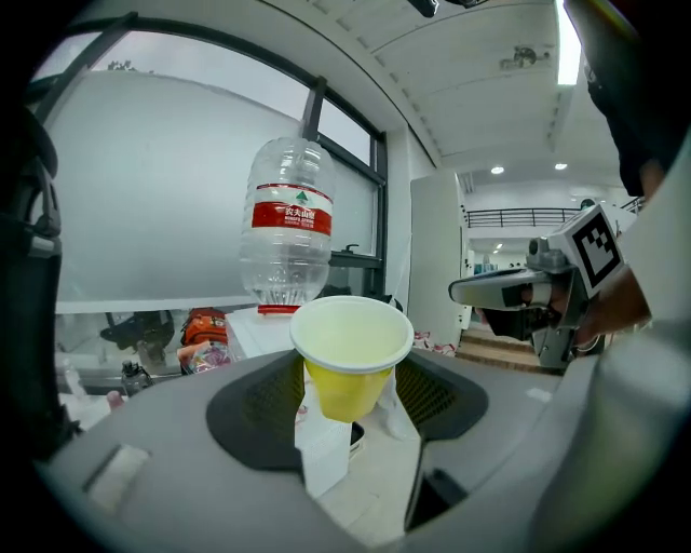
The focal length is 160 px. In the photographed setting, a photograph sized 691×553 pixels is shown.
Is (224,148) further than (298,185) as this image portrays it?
Yes

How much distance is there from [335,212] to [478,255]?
19.098 ft

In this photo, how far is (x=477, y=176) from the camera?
166.02 inches

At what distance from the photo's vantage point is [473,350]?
4.764 ft

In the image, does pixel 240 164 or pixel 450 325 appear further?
pixel 450 325

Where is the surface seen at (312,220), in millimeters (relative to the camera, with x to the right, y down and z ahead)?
(-77, -119, 342)

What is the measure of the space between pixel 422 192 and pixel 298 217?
1304mm

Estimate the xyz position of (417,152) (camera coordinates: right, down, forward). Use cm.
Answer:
(76.7, -135.6, 148.0)

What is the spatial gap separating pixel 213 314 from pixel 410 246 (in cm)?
140.6

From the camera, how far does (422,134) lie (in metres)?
1.506

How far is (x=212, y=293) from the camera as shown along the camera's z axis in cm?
62.7

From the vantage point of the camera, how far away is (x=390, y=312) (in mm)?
89

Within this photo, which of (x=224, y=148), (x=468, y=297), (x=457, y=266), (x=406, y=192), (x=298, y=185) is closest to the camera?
(x=468, y=297)

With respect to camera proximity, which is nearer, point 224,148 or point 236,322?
point 236,322

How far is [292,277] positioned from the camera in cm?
33.7

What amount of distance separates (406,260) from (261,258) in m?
1.218

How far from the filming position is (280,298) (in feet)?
1.102

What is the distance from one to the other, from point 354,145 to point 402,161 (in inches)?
18.64

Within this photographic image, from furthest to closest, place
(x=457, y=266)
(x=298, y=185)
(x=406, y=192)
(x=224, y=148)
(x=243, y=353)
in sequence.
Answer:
(x=406, y=192)
(x=457, y=266)
(x=224, y=148)
(x=298, y=185)
(x=243, y=353)

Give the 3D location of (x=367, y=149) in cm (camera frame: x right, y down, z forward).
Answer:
(19.9, -126.9, 140.5)

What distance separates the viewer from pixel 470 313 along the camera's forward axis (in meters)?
1.818

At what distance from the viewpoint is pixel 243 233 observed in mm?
325

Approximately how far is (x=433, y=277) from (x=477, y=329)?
4.495 feet
